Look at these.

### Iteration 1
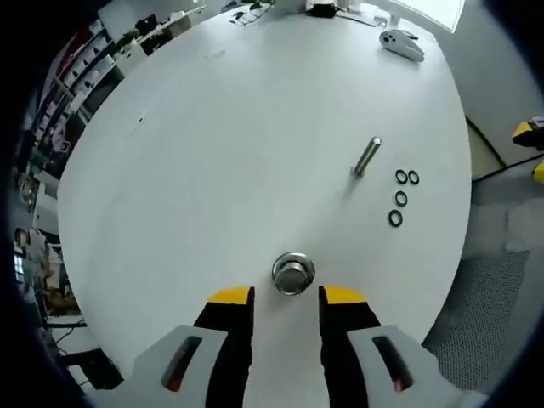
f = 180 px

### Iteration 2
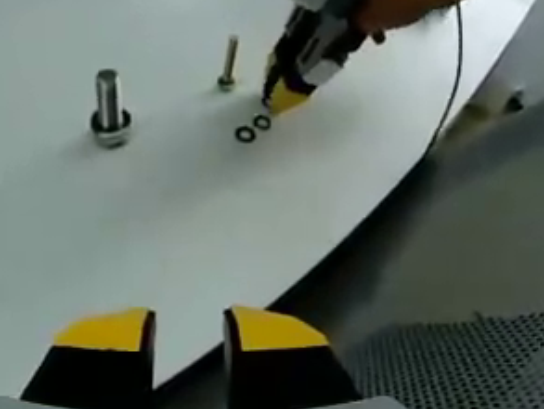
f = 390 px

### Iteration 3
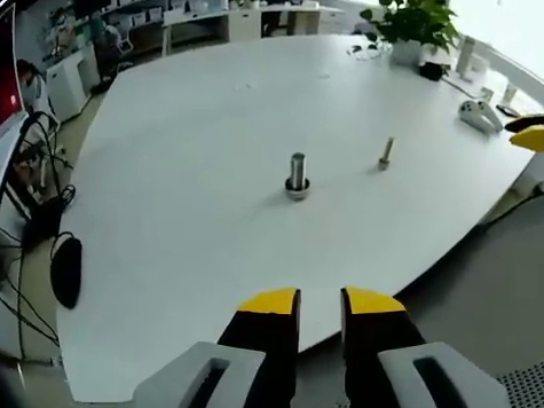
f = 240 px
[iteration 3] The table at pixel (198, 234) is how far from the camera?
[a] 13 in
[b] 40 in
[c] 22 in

a

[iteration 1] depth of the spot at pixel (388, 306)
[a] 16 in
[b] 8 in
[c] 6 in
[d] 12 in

c

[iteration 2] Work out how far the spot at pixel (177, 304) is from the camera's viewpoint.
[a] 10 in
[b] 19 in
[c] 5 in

a

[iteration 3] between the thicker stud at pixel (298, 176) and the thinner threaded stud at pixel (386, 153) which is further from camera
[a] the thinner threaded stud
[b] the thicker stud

a

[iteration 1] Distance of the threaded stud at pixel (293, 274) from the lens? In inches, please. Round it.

4 in

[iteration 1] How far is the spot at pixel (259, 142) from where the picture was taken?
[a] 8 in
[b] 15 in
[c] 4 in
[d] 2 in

a

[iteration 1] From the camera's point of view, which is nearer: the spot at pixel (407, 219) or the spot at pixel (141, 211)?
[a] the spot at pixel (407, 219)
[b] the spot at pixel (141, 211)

a

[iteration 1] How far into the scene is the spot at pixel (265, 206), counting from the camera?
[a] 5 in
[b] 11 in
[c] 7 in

c

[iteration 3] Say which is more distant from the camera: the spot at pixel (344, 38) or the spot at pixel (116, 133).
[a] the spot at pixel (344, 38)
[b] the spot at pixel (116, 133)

a

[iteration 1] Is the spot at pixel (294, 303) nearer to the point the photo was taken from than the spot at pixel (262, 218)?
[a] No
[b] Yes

b

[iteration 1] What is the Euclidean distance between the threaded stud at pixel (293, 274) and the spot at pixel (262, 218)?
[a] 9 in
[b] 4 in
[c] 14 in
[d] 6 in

b

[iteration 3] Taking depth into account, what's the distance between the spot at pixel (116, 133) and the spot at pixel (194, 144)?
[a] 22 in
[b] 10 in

b

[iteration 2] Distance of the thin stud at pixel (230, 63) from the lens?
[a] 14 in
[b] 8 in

a

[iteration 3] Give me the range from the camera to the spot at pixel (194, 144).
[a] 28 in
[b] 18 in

b

